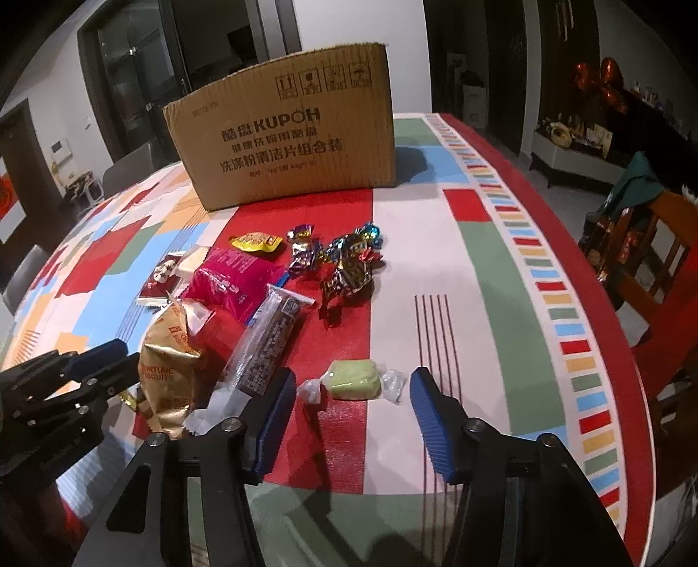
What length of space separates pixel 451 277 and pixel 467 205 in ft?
0.333

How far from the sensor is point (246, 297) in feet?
0.549

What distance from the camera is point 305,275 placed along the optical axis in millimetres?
191

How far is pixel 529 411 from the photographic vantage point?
0.108 m

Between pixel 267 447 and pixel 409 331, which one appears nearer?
pixel 267 447

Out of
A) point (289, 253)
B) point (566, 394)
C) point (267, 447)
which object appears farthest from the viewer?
point (289, 253)

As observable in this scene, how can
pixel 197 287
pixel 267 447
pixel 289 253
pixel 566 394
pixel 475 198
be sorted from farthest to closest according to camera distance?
1. pixel 475 198
2. pixel 289 253
3. pixel 197 287
4. pixel 566 394
5. pixel 267 447

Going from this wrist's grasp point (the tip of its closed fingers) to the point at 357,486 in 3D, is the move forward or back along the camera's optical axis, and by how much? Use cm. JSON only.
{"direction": "back", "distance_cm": 2.8}

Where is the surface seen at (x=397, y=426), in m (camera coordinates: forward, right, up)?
(0.117, 0.021, -0.060)

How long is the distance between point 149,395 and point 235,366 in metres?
0.053

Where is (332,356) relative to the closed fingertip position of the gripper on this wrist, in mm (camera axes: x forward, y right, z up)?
(18, -13, 5)

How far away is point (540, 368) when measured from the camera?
121 mm

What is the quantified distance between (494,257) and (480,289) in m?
0.036

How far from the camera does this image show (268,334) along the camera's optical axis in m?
0.144

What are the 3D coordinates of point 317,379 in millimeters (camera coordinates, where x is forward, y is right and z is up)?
(133, -18, -40)

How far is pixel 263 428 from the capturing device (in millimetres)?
76

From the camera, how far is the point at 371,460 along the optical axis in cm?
10.8

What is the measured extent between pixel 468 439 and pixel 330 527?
76 millimetres

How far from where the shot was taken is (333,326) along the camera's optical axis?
0.160 metres

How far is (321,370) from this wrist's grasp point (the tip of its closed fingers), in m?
0.023

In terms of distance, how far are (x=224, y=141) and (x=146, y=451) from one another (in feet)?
0.897

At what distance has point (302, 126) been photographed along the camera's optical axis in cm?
20.8

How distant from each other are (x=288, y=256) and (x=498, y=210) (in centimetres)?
19.5

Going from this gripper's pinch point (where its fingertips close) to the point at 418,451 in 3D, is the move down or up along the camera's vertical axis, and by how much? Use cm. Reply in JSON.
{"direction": "down", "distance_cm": 3.3}

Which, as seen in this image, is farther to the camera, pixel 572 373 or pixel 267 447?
pixel 572 373

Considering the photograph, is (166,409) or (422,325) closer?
(166,409)

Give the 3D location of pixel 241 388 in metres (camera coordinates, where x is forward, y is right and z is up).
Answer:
(0.124, -0.057, -0.045)
